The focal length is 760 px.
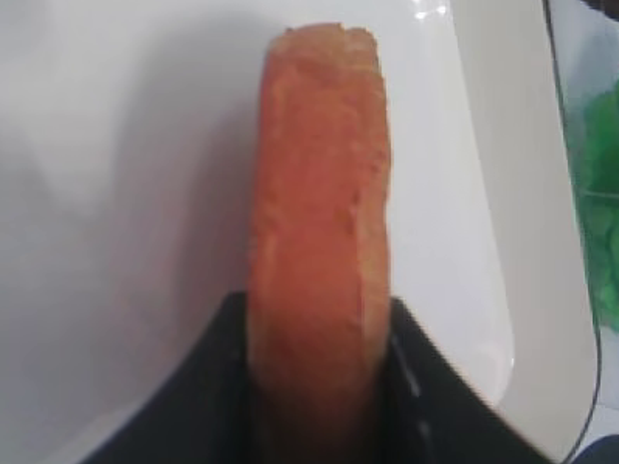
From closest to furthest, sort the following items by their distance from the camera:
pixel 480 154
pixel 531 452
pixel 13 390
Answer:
pixel 531 452 → pixel 13 390 → pixel 480 154

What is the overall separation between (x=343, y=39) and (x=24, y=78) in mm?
64

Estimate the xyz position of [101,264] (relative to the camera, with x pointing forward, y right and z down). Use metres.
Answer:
(0.152, -0.041, 0.006)

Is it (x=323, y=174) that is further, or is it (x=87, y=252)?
(x=87, y=252)

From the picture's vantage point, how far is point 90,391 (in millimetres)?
156

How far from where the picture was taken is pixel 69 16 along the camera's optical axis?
13.9cm

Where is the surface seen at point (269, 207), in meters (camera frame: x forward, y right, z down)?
(0.092, -0.005, -0.003)

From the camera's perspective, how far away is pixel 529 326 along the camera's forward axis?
23.2cm

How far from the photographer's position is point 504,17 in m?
0.190

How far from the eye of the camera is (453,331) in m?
0.221

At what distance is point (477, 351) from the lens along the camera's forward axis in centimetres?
22.9

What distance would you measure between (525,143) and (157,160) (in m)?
0.102

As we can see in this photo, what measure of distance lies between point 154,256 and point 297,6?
0.064m

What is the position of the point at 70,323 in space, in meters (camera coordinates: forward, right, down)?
(0.151, -0.046, 0.018)

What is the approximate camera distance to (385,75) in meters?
0.187

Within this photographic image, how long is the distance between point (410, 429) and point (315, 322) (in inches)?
0.63

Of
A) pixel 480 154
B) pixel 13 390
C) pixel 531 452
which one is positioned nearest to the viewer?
pixel 531 452

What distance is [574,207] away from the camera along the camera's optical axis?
0.206m

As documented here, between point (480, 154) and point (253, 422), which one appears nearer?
point (253, 422)

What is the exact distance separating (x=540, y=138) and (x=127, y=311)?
0.115m

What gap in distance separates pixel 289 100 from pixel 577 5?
16.9 centimetres

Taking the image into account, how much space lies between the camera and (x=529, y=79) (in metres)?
0.194

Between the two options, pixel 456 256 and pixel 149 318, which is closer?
pixel 149 318
